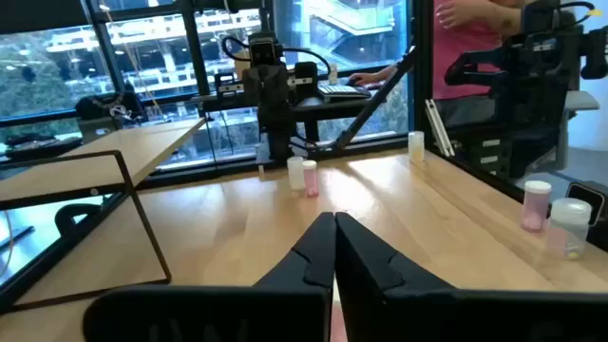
Operator: What's the distance from my viewpoint to the spot at (123, 155)?
(A) 43.2 centimetres (B) 64.7 centimetres
Robot: (A)
Operator: Camera-to-spot at (541, 193) range?
(A) 37.3 centimetres (B) 24.6 centimetres
Robot: (A)
Operator: How far into the scene is the spot at (82, 216), counting from the camera?
(A) 110.4 centimetres (B) 58.2 centimetres
Robot: (B)
